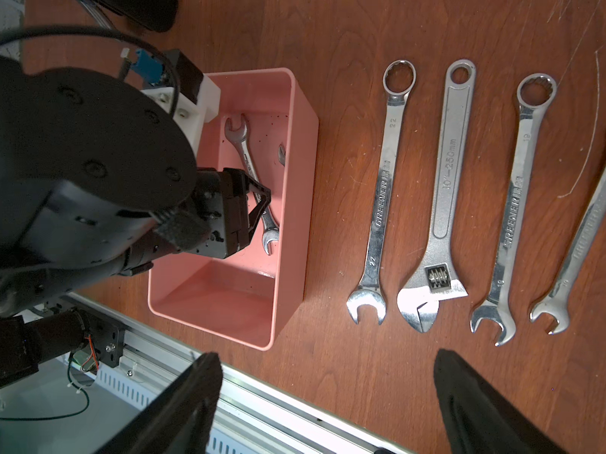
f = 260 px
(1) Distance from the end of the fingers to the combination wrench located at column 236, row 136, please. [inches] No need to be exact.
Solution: Close to 12 in.
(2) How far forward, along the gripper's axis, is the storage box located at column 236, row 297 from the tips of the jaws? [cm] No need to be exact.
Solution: Looks like 19 cm.
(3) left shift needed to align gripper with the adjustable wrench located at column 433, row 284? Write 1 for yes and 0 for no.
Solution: 0
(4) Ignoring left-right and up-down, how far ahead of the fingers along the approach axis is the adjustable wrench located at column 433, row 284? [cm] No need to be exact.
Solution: Around 14 cm to go.
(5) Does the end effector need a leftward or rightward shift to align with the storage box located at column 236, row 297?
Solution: I'd say left.
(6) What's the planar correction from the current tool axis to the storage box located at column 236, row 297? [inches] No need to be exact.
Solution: Aligning the claw with the storage box located at column 236, row 297 in the gripper frame takes 5 in to the left and 5 in down.
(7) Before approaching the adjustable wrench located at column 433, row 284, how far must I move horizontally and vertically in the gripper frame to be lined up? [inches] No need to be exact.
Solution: It's 4 in to the right and 3 in down in the gripper's frame.
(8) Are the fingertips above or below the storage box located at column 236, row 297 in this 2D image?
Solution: The fingertips appear below the storage box located at column 236, row 297 in the 2D image.
